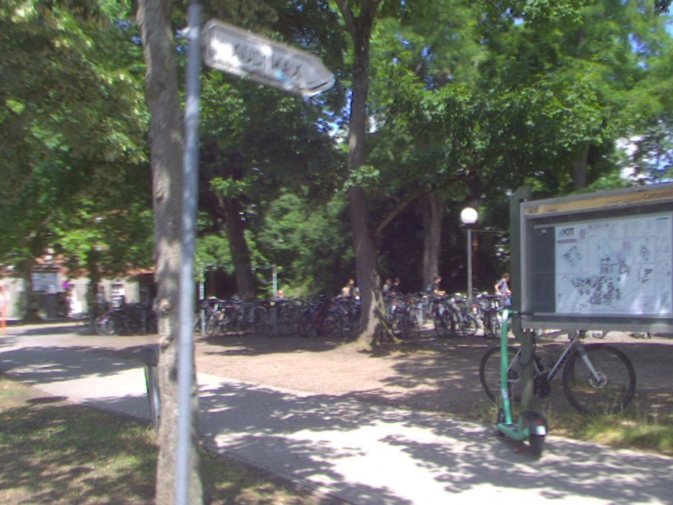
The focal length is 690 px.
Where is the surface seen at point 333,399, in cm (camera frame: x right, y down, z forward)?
(-3, 181, 870)

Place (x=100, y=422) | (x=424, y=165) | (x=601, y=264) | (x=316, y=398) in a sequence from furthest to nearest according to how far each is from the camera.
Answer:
(x=424, y=165) → (x=316, y=398) → (x=100, y=422) → (x=601, y=264)

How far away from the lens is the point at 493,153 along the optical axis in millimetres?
12484

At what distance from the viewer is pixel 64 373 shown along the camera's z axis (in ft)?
41.1

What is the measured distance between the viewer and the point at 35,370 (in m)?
13.1

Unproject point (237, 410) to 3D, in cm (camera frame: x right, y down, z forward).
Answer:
(-117, 180, 809)

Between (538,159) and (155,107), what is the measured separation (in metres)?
10.9

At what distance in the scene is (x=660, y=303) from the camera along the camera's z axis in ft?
19.0

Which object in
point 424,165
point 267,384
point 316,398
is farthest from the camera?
point 424,165

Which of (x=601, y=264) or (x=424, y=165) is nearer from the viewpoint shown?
(x=601, y=264)

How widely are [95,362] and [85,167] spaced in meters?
10.5

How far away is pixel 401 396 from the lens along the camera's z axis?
8.77 meters

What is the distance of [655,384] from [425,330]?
1288 cm

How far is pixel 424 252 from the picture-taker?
3427 centimetres

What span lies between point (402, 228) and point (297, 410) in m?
27.2

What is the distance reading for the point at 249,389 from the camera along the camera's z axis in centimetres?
974

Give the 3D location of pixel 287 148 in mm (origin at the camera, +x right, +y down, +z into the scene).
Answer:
(-895, -1839, 12961)

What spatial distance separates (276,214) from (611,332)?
44.8 meters

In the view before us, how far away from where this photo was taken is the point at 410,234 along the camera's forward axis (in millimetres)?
34356

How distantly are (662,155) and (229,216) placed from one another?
20.6 meters

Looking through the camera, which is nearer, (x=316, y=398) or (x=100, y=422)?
(x=100, y=422)

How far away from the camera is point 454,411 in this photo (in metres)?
7.55

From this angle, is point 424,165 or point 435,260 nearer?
point 424,165
